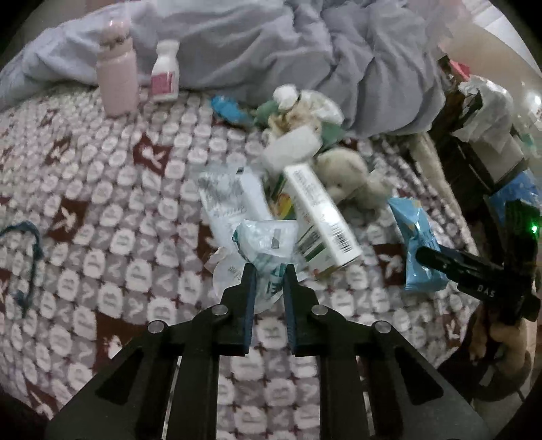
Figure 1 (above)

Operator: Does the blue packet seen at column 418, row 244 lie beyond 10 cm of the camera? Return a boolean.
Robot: True
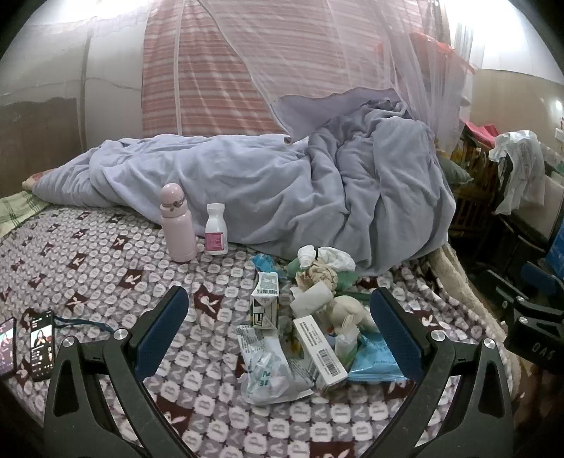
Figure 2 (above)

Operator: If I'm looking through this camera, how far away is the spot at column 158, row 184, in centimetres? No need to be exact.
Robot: About 53 cm
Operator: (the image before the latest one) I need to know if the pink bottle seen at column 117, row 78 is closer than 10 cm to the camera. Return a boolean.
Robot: False
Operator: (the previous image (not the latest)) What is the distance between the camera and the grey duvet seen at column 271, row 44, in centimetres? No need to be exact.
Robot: About 21 cm
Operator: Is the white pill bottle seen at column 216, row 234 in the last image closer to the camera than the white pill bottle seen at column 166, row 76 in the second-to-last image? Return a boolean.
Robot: False
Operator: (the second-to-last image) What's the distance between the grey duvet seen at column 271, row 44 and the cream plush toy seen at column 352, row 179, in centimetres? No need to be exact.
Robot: About 22 cm
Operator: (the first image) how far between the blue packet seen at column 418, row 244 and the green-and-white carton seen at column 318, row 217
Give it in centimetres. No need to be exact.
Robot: About 12 cm
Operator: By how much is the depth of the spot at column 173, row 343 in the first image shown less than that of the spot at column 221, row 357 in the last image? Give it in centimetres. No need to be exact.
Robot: 19 cm
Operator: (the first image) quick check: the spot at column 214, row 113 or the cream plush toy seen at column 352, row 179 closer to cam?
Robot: The cream plush toy seen at column 352, row 179
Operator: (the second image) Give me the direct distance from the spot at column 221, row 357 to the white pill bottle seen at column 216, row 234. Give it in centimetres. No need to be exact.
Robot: About 25 cm
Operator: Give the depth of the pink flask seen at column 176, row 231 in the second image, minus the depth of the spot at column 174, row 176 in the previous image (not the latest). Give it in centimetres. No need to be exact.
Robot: 18 cm
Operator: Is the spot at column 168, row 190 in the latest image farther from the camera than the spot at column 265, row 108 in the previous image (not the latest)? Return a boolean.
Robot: True
